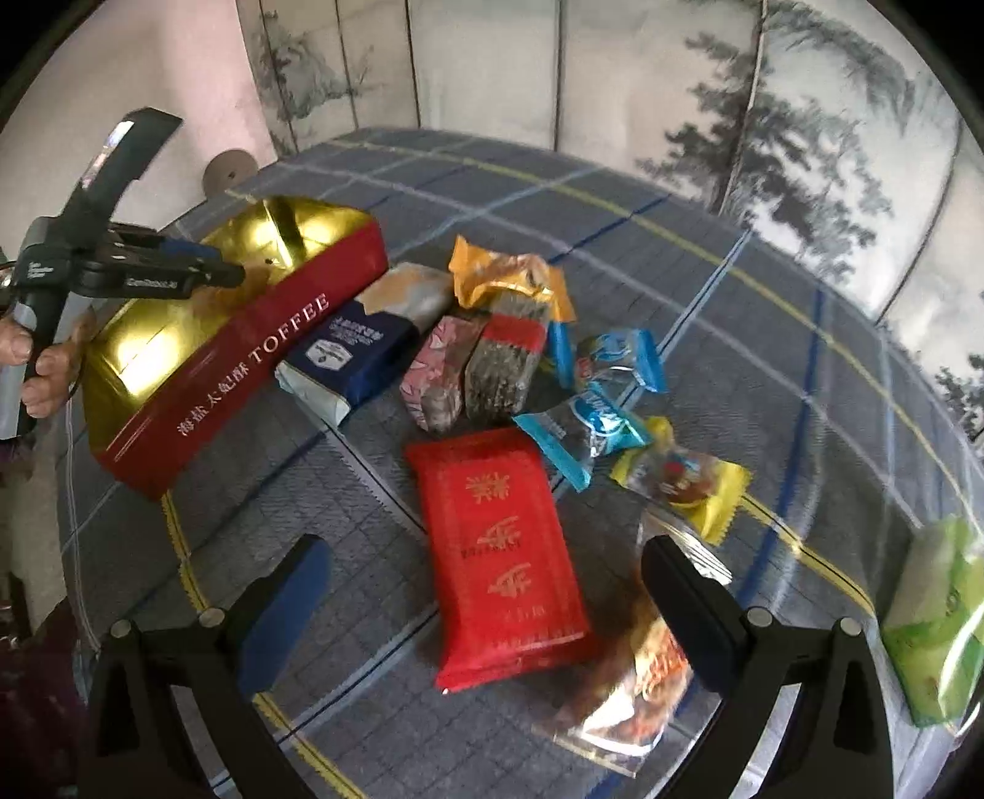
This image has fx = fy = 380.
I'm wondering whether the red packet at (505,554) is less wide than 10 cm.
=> Yes.
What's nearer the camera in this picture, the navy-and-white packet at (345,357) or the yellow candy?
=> The yellow candy.
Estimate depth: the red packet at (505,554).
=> 14.7 cm.
